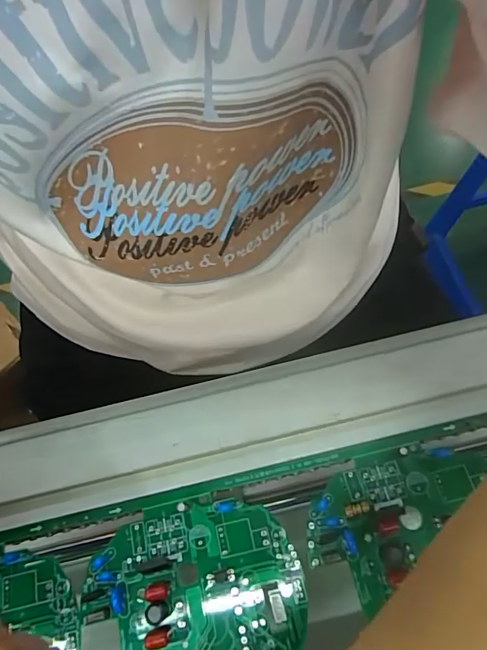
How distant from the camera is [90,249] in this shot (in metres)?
0.240

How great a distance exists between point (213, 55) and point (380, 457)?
18.4 centimetres

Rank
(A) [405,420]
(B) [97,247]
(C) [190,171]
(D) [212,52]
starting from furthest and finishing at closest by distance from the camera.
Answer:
1. (B) [97,247]
2. (A) [405,420]
3. (C) [190,171]
4. (D) [212,52]

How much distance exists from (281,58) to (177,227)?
3.27 inches

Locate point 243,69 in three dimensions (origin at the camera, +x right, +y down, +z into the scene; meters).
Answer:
(0.000, -0.086, 0.151)

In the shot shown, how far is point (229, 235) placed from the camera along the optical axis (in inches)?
8.47

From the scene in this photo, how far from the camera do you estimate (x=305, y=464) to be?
21.3 centimetres

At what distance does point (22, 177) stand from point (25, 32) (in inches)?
2.42

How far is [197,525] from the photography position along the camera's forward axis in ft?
0.662

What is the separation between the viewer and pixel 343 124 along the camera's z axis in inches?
7.70

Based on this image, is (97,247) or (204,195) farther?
(97,247)

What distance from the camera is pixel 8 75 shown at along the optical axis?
0.164 metres

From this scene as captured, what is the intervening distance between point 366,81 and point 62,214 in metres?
0.159

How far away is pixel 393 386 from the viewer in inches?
8.58

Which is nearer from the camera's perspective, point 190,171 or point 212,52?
point 212,52

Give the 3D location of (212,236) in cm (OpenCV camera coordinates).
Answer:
(-1.5, -4.2, 21.3)

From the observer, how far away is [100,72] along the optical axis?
171 millimetres

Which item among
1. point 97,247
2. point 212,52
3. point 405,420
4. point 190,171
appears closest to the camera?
point 212,52

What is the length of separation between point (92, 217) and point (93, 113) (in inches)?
2.33

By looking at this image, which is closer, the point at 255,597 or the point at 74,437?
the point at 255,597

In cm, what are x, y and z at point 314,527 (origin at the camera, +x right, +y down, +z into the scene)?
(3.3, 9.5, 19.9)

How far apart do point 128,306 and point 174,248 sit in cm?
7.0

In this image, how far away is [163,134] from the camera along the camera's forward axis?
0.185m
